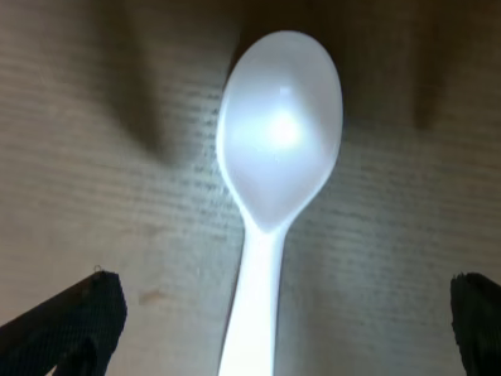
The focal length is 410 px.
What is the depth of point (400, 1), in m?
0.100
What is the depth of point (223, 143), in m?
0.114
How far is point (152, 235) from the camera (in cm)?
13.4
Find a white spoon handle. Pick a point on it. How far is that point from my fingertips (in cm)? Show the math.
Where the fingertips would meet: pixel (278, 295), depth ≈ 9.5 cm
White spoon handle: pixel (247, 355), depth ≈ 15.9 cm
Forward = object depth - fingertip depth = 15.9 - 9.5 = 6.4 cm
Right of the fingertips ≈ -1.3 cm
Down from the fingertips ≈ 4.6 cm
Total distance = sqrt(forward^2 + right^2 + down^2) = sqrt(6.4^2 + (-1.3)^2 + 4.6^2) = 8.0 cm
